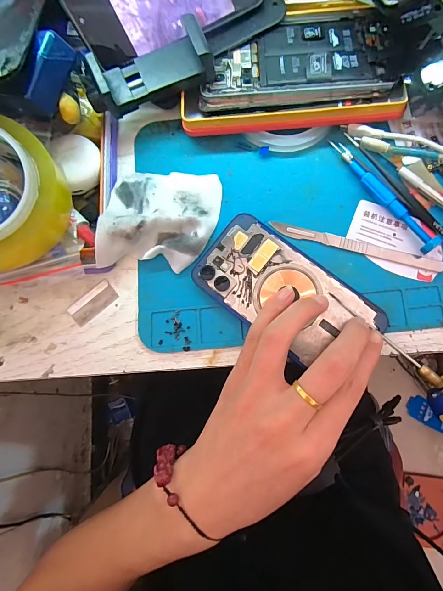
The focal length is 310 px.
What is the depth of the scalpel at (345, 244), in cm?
24.5
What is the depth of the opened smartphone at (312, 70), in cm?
24.9
